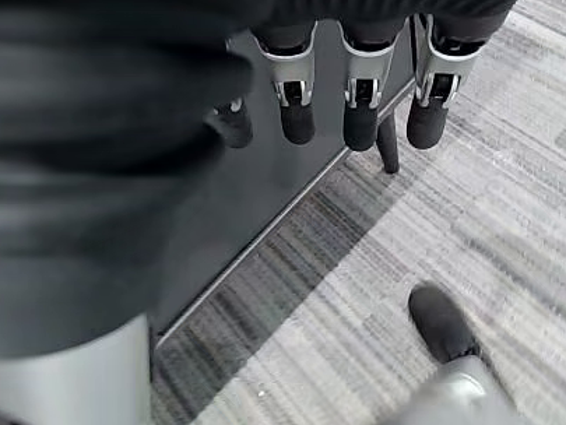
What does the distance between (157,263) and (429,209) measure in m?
0.605

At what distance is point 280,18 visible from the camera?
0.285 feet

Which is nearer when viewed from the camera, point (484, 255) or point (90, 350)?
point (90, 350)

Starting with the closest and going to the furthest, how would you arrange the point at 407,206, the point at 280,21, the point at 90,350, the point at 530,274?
1. the point at 90,350
2. the point at 280,21
3. the point at 530,274
4. the point at 407,206

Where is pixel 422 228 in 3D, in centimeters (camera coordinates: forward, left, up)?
(62.1, -20.3, -2.4)

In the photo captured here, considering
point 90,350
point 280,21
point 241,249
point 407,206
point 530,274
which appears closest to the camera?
point 90,350

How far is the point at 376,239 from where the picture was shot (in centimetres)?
63.7

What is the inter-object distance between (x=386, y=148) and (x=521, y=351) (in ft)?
1.033

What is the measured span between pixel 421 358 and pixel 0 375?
572 mm

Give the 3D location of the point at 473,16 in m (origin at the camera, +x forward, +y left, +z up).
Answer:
(0.092, -0.041, 0.043)

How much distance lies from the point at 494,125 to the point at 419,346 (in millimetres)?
347

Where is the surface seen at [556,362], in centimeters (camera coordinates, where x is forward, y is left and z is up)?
(51.2, -33.4, -18.4)

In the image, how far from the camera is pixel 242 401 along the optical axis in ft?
2.030

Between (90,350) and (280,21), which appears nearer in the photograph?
(90,350)

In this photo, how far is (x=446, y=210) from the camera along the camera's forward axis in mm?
619

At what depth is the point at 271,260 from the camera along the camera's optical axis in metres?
0.681

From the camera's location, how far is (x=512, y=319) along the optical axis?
0.543 metres

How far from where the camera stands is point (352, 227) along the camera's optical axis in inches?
25.88

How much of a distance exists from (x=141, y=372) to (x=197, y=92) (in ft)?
0.151

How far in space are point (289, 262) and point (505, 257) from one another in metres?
0.306

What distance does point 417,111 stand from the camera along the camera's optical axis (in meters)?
0.153

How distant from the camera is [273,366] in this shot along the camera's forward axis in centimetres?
62.2
